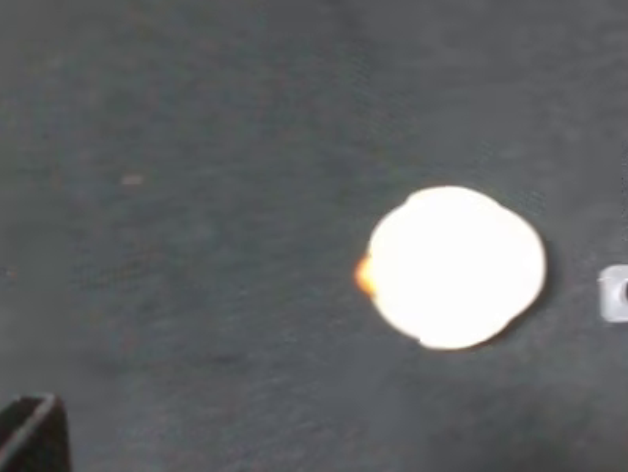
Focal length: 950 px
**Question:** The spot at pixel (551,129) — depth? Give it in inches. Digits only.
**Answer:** 11.8

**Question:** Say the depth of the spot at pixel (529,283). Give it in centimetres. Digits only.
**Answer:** 28.0

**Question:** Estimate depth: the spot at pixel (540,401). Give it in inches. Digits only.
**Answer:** 11.7

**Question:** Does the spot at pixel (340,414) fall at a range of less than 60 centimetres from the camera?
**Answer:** yes

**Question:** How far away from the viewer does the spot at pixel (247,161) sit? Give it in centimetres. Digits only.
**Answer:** 30.4

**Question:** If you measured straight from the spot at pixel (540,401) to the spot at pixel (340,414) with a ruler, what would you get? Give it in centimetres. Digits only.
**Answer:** 6.2

